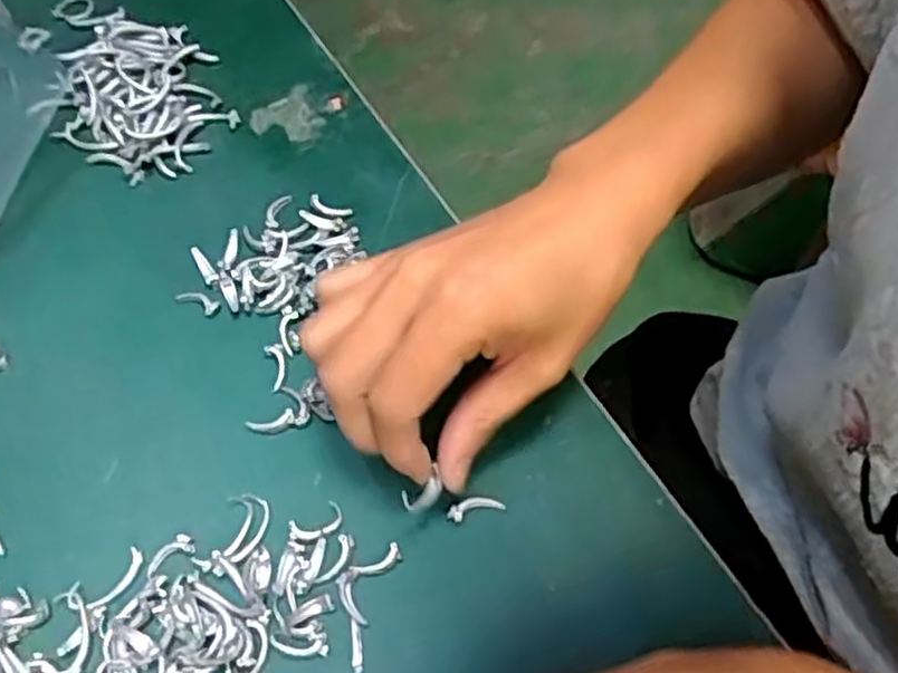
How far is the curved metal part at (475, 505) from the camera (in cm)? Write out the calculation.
Endpoints: (447, 517), (502, 502)
Physical size ≈ 2.1 cm
Apparent size = √((502 - 447)² + (517 - 502)²) = 57 px
Focal length ≈ 810 px
Distance = focal length · physical size / apparent size = 810 · 2.1 / 57 = 29.8 cm
